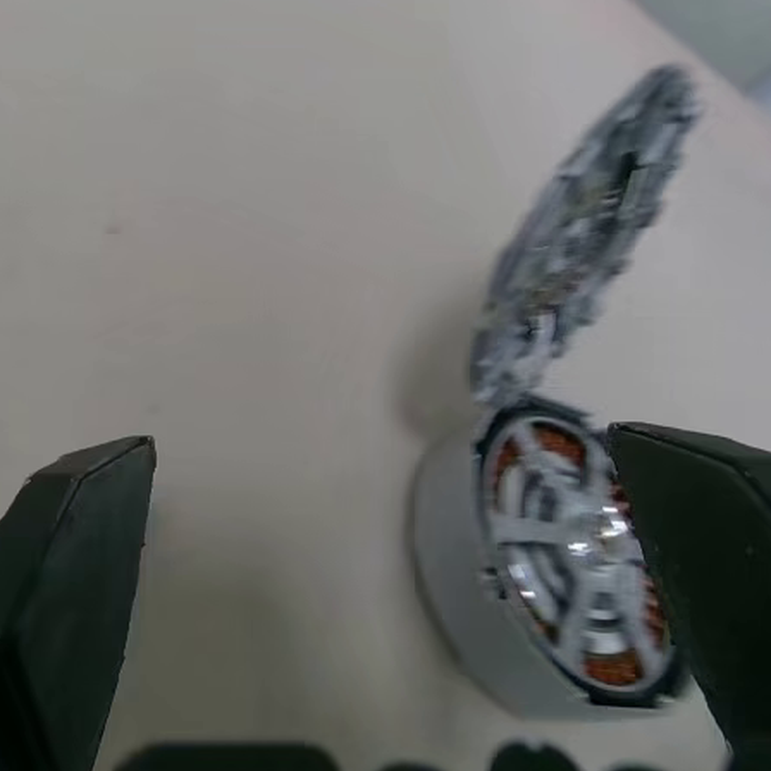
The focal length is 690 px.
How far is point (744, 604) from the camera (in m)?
0.072
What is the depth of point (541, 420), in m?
0.205
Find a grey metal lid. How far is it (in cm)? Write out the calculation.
Location: (577, 234)
Endpoints: (478, 402), (679, 69)
Size in pixels = √((679 - 478)² + (402 - 69)²) = 389 px
Physical size ≈ 9.5 cm
Distance = focal length × physical size / size in pixels = 690 × 9.5 / 389 = 16.9 cm
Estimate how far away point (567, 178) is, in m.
0.157
